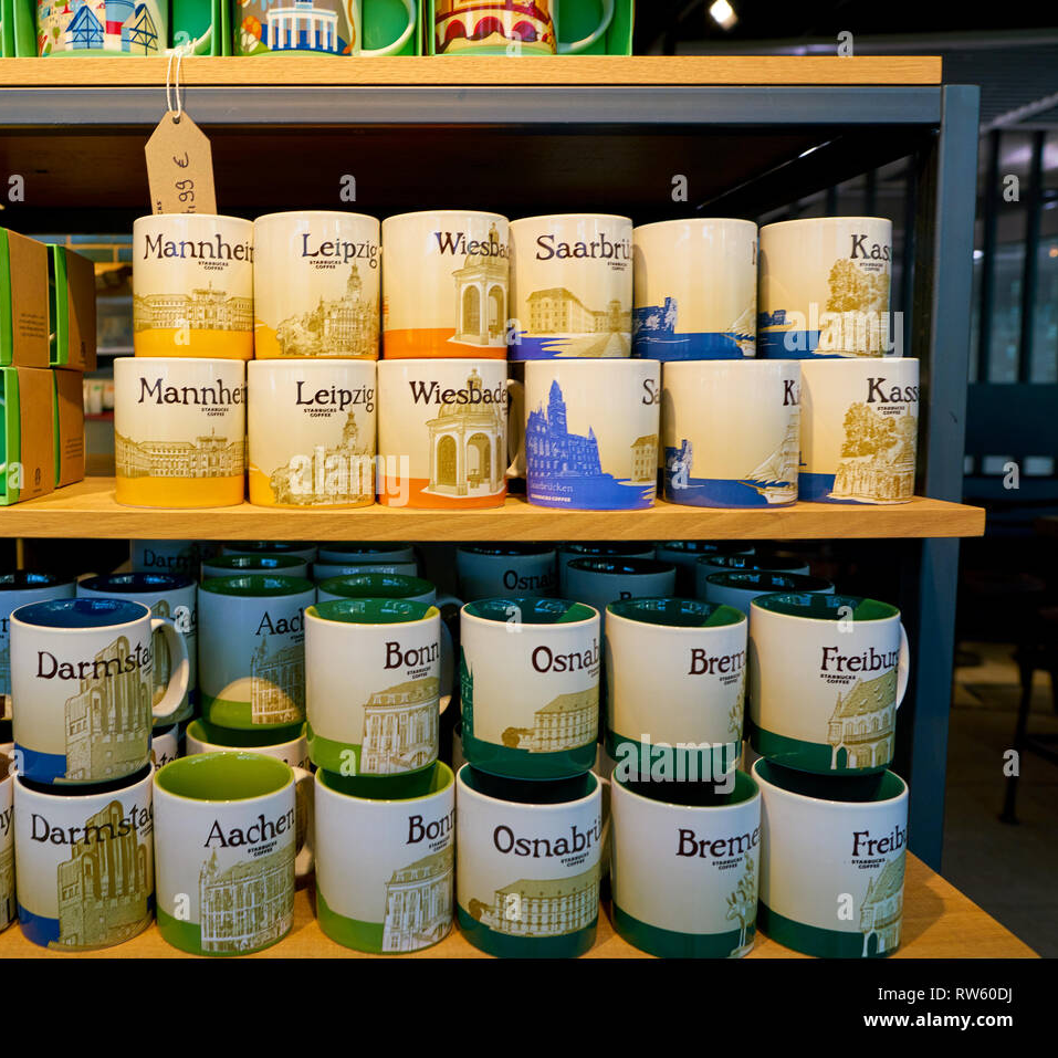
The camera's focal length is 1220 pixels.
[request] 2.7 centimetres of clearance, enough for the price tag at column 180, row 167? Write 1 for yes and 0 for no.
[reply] 0
